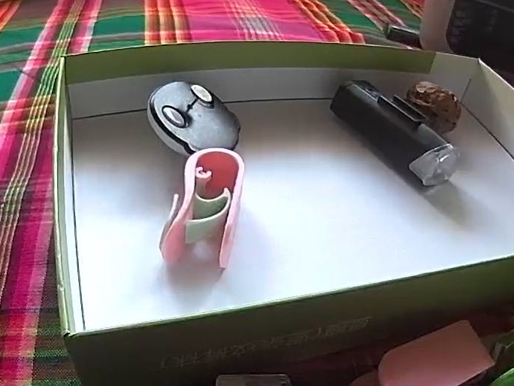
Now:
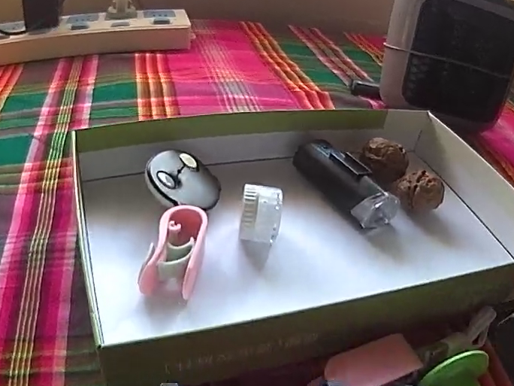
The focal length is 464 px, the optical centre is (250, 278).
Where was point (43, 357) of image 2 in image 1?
[7, 338]
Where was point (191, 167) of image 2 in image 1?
[204, 101]
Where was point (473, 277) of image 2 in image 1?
out of view
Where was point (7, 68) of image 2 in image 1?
[2, 5]
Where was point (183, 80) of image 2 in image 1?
[198, 14]
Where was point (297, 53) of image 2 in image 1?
out of view
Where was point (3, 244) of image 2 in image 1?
out of view
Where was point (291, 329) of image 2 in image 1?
[336, 313]
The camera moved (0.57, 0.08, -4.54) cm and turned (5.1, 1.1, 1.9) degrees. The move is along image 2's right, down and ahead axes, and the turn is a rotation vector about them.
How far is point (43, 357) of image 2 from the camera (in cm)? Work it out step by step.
Match in image 1: (7, 338)
Lens distortion: too large to triangulate
Depth ≈ 17.4 cm
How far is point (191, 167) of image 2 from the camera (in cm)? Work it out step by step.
Match in image 1: (204, 101)
Lens distortion: too large to triangulate
Depth ≈ 23.0 cm
